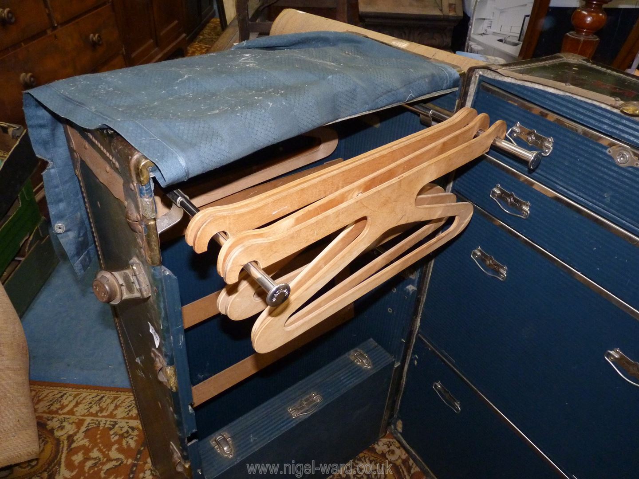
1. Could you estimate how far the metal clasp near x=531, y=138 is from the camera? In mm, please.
The metal clasp near x=531, y=138 sits 897 millimetres from the camera.
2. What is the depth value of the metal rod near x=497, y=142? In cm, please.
The depth of the metal rod near x=497, y=142 is 89.9 centimetres.
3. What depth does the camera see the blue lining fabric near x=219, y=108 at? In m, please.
The distance between the lens and the blue lining fabric near x=219, y=108 is 0.807 metres.
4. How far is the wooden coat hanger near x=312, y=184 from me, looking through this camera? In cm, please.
From the lens, the wooden coat hanger near x=312, y=184 is about 77.7 centimetres away.
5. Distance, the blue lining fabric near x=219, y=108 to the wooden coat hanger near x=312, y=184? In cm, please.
Measured in 3D, the distance from the blue lining fabric near x=219, y=108 to the wooden coat hanger near x=312, y=184 is 15.2 centimetres.
